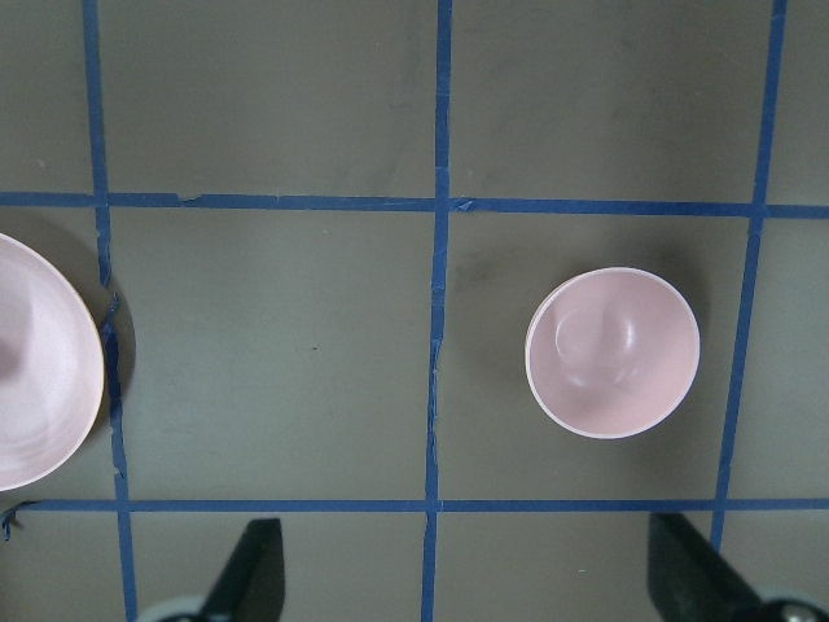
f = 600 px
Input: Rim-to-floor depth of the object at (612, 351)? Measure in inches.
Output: 1.9
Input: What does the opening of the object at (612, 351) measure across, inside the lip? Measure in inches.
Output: 4.4
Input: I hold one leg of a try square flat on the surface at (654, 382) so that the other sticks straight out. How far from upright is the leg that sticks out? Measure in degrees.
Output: 63
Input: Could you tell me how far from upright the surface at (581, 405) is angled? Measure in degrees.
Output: 25
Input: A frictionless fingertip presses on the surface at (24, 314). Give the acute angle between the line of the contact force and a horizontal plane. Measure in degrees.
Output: 88
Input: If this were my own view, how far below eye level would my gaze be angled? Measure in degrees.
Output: 79
